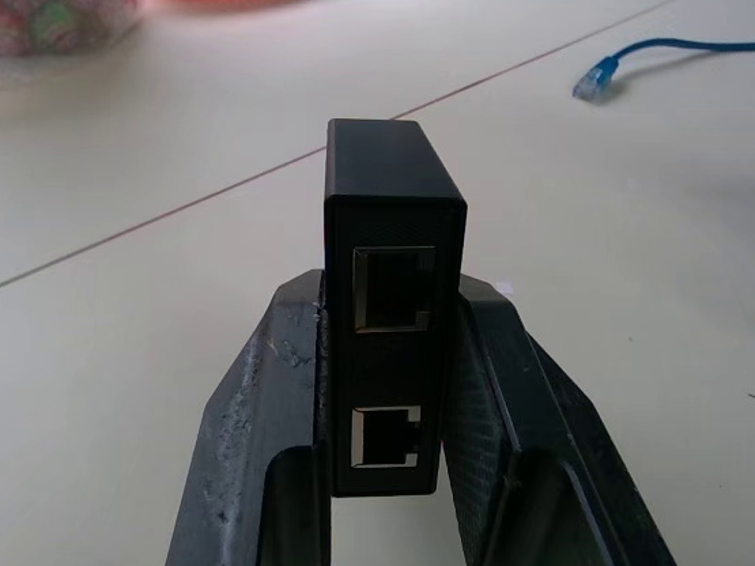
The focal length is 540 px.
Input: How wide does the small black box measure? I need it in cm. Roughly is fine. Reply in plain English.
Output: 2 centimeters, roughly.
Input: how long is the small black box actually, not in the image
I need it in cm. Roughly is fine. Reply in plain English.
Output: About 7 centimeters.
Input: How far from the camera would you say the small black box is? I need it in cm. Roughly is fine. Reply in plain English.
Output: That's 8 centimeters.
